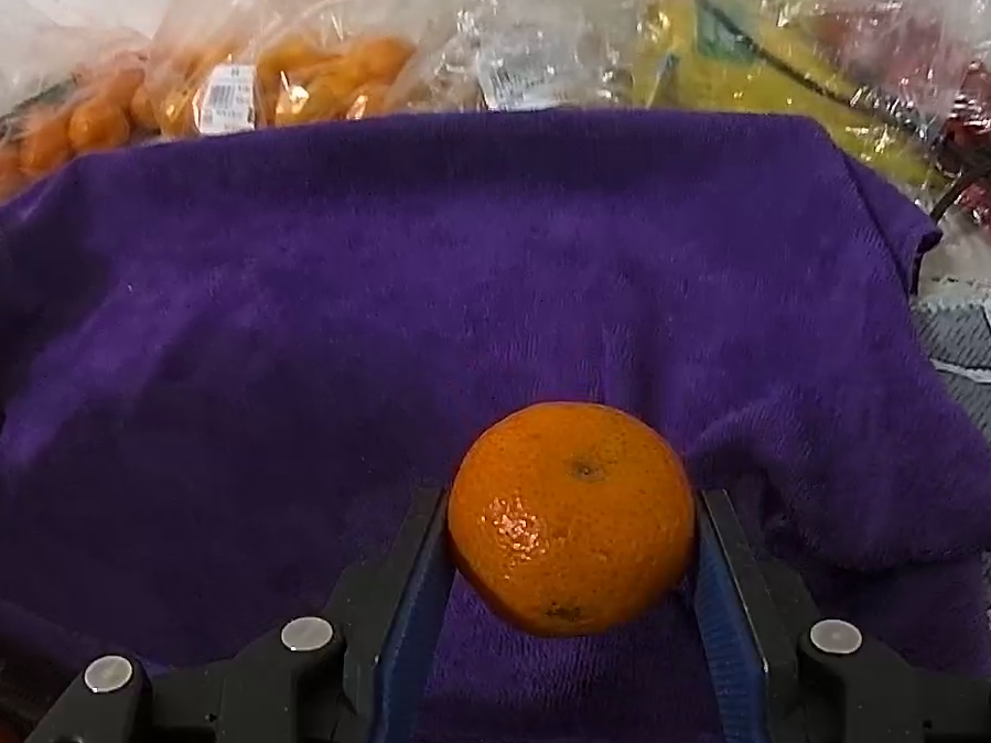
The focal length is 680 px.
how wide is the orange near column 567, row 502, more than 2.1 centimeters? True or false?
true

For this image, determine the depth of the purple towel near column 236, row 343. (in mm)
approx. 208 millimeters

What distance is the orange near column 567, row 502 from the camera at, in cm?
approx. 10.1 centimeters

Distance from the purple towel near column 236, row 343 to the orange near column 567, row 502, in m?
approx. 0.156 meters

